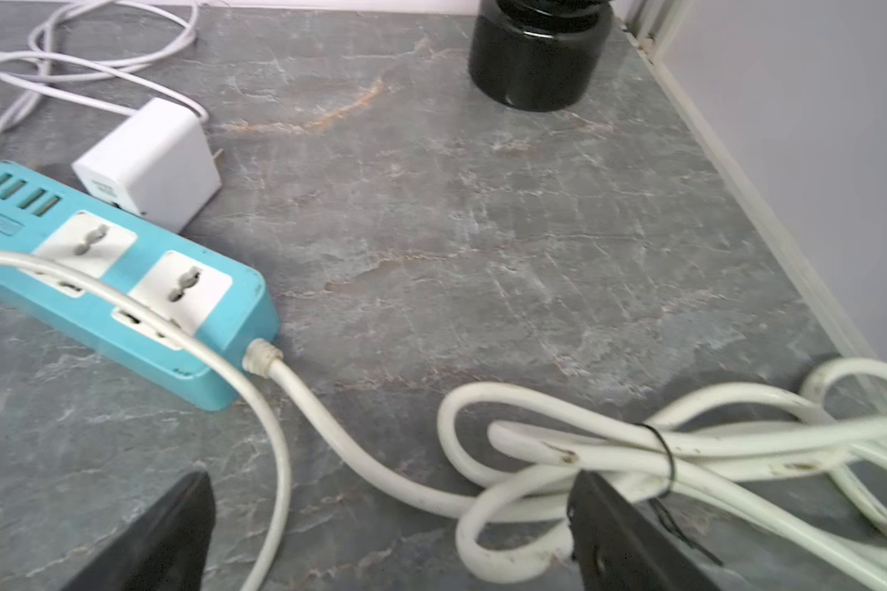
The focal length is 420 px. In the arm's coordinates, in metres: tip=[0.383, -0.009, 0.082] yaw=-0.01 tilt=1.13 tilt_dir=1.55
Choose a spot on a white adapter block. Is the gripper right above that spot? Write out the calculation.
White adapter block: at (149, 168)
Where the gripper would land: (382, 544)
Error right in the image ≈ -0.108 m
Error up in the image ≈ 0.131 m
Image right, in the arm's axes = (cos(yaw), sin(yaw)) = (cos(-0.01), sin(-0.01)) = (1.000, -0.010)
Image up, in the arm's axes = (-sin(yaw), cos(yaw)) = (0.010, 1.000)
Move = error right * image right + error up * image up = -0.108 * (1.000, -0.010) + 0.131 * (0.010, 1.000) = (-0.107, 0.132) m
Goal = tip + move = (0.383, -0.009) + (-0.107, 0.132) = (0.276, 0.123) m
Length of the move = sqrt((-0.107)^2 + 0.132^2) = 0.170 m
Lined up (within 0.02 m)? 0.170 >= 0.02, so no
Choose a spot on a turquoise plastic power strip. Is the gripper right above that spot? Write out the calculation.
Turquoise plastic power strip: at (8, 209)
Where the gripper would land: (382, 544)
Error right in the image ≈ -0.171 m
Error up in the image ≈ 0.114 m
Image right, in the arm's axes = (cos(yaw), sin(yaw)) = (cos(-0.01), sin(-0.01)) = (1.000, -0.010)
Image up, in the arm's axes = (-sin(yaw), cos(yaw)) = (0.010, 1.000)
Move = error right * image right + error up * image up = -0.171 * (1.000, -0.010) + 0.114 * (0.010, 1.000) = (-0.170, 0.116) m
Goal = tip + move = (0.383, -0.009) + (-0.170, 0.116) = (0.213, 0.107) m
Length of the move = sqrt((-0.170)^2 + 0.116^2) = 0.206 m
Lined up (within 0.02 m)? 0.206 >= 0.02, so no
